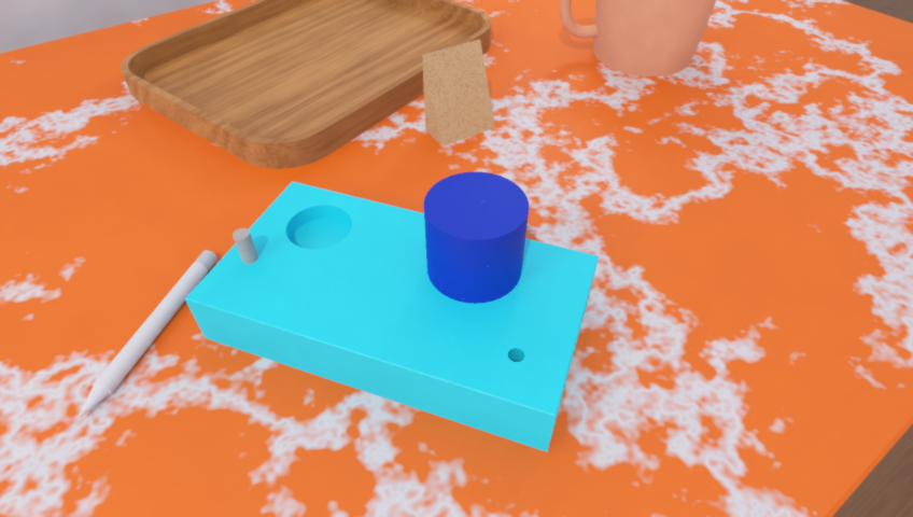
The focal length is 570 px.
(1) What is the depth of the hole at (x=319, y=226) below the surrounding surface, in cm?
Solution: About 0.9 cm.
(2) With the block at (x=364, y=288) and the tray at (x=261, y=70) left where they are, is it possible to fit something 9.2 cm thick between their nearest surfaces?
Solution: No.
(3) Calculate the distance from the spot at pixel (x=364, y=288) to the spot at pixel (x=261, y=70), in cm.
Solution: About 29.4 cm.
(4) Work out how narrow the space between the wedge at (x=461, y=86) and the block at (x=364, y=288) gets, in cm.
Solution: About 10.3 cm.
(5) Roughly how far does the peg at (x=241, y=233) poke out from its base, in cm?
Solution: About 1.7 cm.
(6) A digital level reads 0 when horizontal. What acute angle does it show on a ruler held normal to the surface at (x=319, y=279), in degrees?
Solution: About 90°.
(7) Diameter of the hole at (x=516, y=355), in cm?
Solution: About 0.7 cm.
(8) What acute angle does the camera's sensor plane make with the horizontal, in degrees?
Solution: About 45°.
